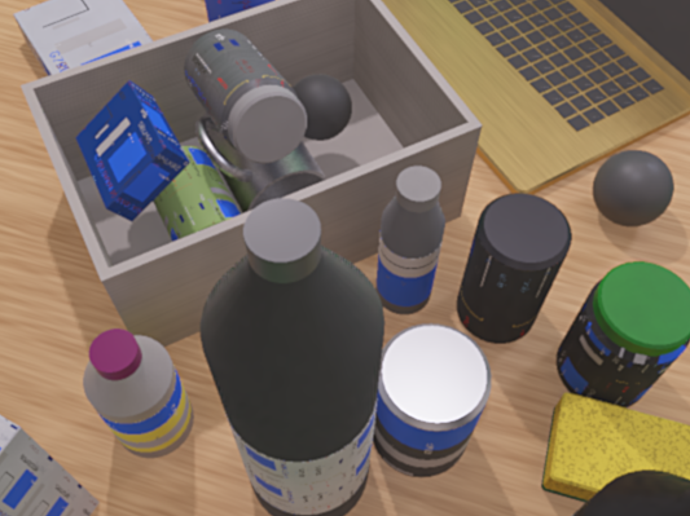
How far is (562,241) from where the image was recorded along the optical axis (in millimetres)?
519

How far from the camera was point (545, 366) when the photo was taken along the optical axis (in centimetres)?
60.2

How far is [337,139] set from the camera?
0.723 meters

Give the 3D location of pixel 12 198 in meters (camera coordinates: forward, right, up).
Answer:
(0.687, -0.300, 0.054)

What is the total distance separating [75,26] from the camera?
29.76 inches

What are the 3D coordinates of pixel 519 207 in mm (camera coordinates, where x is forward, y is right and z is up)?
(534, 123, 36)

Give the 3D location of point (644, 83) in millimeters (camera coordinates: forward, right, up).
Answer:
(751, 297, 173)

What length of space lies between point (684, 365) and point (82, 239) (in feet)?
1.690

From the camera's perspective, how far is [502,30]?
0.791 metres

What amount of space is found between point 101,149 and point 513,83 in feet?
1.327

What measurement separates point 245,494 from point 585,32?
57.3 centimetres

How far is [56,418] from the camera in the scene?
1.891 ft

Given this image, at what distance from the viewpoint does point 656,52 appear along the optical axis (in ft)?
2.508

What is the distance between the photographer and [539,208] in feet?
1.751

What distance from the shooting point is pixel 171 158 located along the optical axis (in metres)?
0.536
